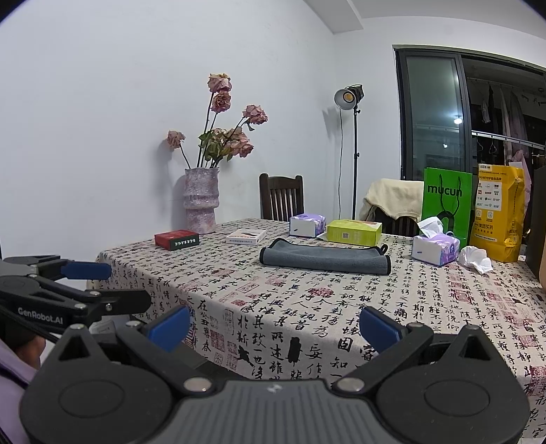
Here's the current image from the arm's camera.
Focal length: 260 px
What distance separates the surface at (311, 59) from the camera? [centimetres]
The camera is separated from the surface at (311, 59) by 179.5 centimetres.

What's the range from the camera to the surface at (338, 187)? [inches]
The surface at (338, 187) is at a depth of 86.4 inches.

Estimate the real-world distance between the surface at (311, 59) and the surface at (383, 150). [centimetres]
Straight-line distance, the surface at (311, 59) to the surface at (383, 150): 100.9 centimetres.

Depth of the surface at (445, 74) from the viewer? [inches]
The distance between the lens and the surface at (445, 74) is 69.9 inches.

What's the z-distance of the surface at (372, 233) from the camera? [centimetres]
The depth of the surface at (372, 233) is 77.6 centimetres.

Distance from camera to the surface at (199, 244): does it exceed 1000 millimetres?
No.

